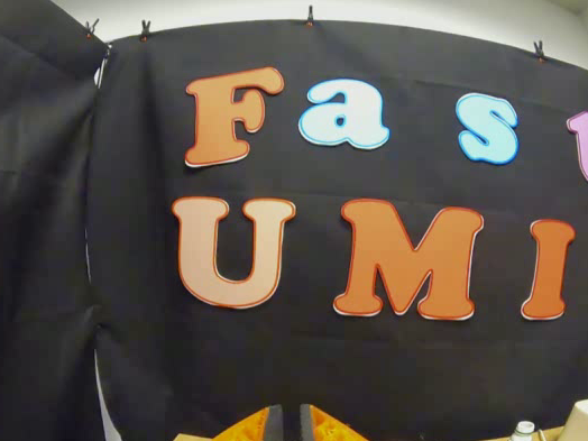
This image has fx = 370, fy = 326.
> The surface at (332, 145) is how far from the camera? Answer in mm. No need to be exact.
923
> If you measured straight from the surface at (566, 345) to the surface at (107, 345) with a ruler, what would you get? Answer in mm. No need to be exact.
1362
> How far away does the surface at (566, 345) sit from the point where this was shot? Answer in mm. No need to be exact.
755
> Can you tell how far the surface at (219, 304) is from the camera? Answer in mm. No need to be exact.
880
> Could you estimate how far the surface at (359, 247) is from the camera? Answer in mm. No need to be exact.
860
